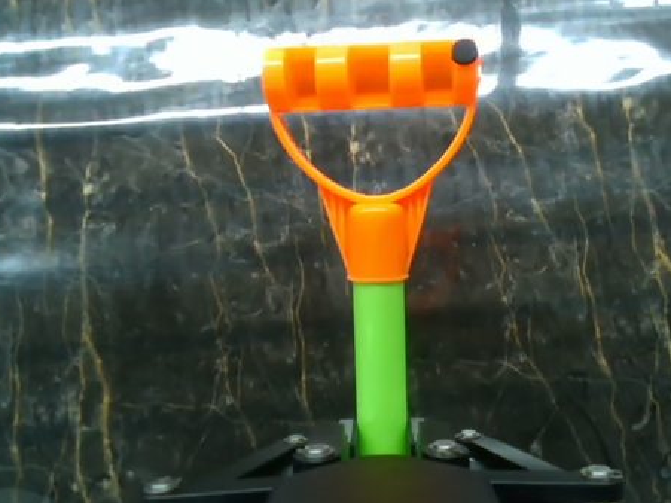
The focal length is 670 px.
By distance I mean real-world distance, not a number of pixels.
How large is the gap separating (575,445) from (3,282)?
0.996ft

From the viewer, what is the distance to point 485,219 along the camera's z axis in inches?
13.50

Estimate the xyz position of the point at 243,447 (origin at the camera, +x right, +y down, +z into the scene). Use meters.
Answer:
(-0.045, 0.095, 0.334)

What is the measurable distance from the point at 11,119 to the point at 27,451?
7.17 inches

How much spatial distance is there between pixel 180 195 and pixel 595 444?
0.246m

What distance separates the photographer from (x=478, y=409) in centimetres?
32.1

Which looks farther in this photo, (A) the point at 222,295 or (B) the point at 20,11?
(B) the point at 20,11

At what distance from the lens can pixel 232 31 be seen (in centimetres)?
39.1

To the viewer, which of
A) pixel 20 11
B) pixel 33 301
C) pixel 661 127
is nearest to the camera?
pixel 661 127

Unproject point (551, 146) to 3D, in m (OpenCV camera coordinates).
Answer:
(0.114, -0.055, 0.347)

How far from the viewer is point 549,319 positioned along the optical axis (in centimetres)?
32.6

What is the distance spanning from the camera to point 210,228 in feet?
1.193

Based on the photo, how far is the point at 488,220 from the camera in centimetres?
34.2

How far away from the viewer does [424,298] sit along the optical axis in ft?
1.108

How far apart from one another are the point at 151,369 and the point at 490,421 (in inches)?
6.74

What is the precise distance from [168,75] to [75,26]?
67 mm

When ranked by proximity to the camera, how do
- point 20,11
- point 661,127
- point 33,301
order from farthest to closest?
point 20,11 → point 33,301 → point 661,127

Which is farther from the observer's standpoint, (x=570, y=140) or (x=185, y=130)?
(x=185, y=130)

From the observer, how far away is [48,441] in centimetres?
35.0

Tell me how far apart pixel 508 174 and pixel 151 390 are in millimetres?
213

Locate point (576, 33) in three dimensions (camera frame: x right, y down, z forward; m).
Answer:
(0.132, -0.120, 0.360)

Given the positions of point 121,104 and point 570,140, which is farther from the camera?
point 121,104

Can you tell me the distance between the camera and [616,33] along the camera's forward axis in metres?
0.357
